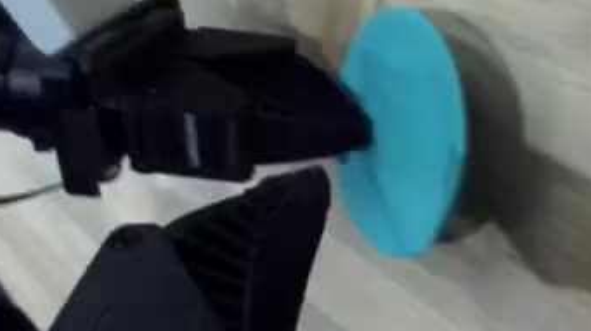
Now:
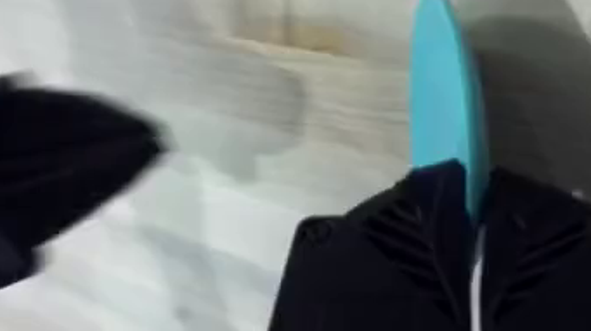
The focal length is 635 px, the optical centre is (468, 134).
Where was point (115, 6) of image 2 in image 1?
out of view
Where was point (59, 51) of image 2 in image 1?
hidden
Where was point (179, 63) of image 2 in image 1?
hidden
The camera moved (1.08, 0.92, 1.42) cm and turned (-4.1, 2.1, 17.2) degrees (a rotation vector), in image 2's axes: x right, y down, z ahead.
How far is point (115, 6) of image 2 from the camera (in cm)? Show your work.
In image 1: out of view, so can't triangulate
Depth ≈ 37.2 cm
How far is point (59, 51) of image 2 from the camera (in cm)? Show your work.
In image 1: hidden, so can't triangulate
Depth ≈ 41.1 cm
